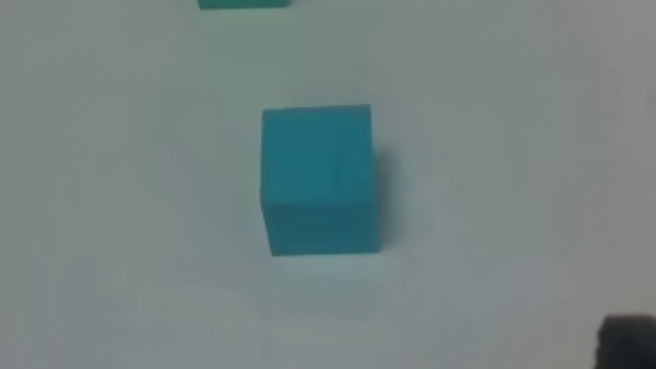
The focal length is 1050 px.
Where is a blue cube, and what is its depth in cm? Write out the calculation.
Pixel: (316, 151)
Opposite edges: (316, 107), (323, 253)
Apparent span = √((323 - 316)² + (253 - 107)²) = 146 px
Real span ≈ 5.2 cm
Distance from the camera = focal length × real span / apparent span = 1050 × 5.2 / 146 = 37.4 cm
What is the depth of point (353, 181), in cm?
34.7
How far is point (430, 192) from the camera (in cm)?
38.9
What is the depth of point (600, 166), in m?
0.389
